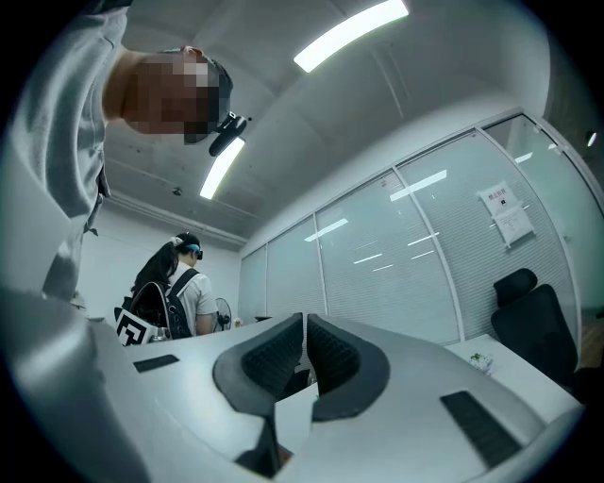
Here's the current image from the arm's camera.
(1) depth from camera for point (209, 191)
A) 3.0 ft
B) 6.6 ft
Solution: B
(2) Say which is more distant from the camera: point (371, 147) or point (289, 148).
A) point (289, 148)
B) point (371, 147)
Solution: A
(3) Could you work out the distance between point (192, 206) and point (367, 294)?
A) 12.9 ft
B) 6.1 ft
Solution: A
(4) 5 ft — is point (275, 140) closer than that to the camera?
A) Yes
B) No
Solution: B
